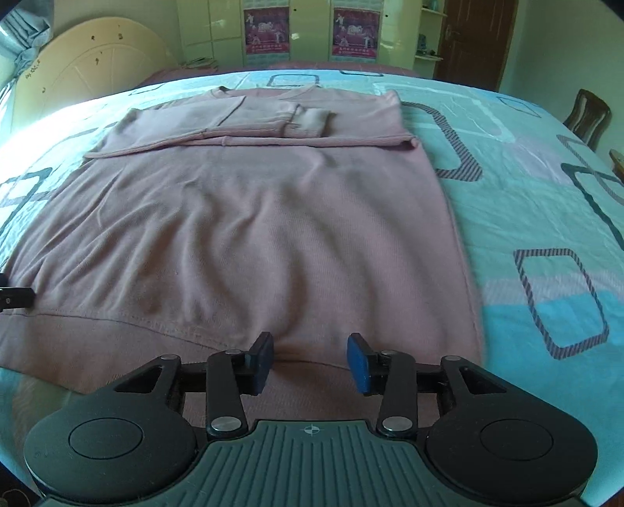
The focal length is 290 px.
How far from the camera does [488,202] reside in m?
0.260

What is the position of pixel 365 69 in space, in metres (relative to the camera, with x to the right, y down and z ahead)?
(0.338, -1.249, 1.486)

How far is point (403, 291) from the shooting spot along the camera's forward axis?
184 mm

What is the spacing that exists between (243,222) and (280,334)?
0.103m

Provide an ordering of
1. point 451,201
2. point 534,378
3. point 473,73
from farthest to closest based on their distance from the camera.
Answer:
1. point 473,73
2. point 451,201
3. point 534,378

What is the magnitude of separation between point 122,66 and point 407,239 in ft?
6.733

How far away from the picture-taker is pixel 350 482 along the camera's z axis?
4.1 centimetres

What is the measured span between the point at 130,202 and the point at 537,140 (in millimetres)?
658

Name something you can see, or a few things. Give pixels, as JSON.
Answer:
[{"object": "wooden chair", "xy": [588, 116]}, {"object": "brown door", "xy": [472, 39]}]

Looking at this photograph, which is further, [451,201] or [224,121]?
[224,121]

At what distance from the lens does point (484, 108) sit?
0.470 metres

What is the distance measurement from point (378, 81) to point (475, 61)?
2.928 meters

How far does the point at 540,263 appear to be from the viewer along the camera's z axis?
20.9 cm

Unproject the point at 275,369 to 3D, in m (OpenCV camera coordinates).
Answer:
(-0.020, 0.055, 0.153)

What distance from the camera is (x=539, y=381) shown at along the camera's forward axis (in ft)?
0.474

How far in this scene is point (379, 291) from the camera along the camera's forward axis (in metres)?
0.185

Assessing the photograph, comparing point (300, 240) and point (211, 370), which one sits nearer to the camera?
point (211, 370)

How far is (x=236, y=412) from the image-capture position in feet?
0.200
